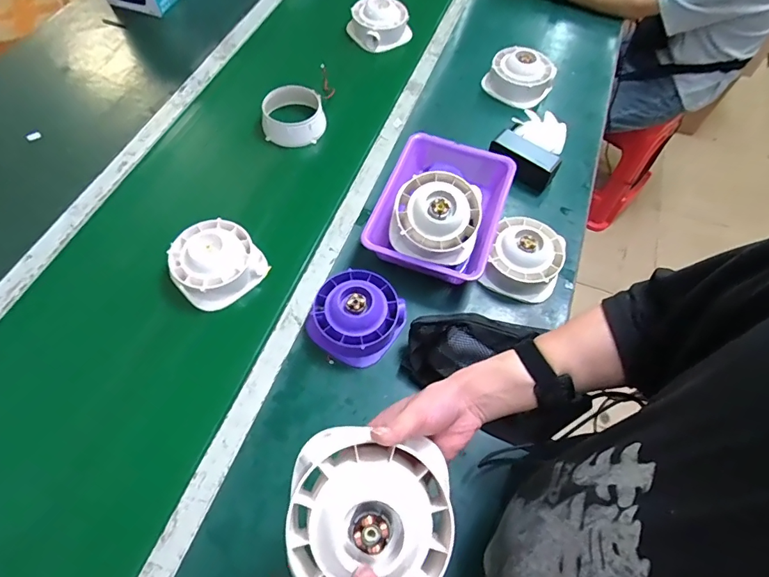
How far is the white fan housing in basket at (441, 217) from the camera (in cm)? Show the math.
Endpoints: (436, 170), (436, 264)
True span ≈ 14.7 cm
Apparent span = 264 - 170 = 94 px
Focal length ≈ 450 px
Depth = focal length · true span / apparent span = 450 · 14.7 / 94 = 70.4 cm
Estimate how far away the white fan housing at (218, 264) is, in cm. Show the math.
Endpoints: (176, 287), (249, 234)
True span ≈ 14.7 cm
Apparent span = √((249 - 176)² + (287 - 234)²) = 90 px
Depth = focal length · true span / apparent span = 450 · 14.7 / 90 = 73.5 cm
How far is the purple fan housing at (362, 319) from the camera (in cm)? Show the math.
Endpoints: (386, 279), (327, 354)
True span ≈ 14.6 cm
Apparent span = √((386 - 327)² + (354 - 279)²) = 95 px
Depth = focal length · true span / apparent span = 450 · 14.6 / 95 = 69.2 cm
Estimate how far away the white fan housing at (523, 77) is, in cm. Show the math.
Endpoints: (492, 59), (551, 90)
True span ≈ 14.7 cm
Apparent span = √((551 - 492)² + (90 - 59)²) = 67 px
Depth = focal length · true span / apparent span = 450 · 14.7 / 67 = 98.7 cm
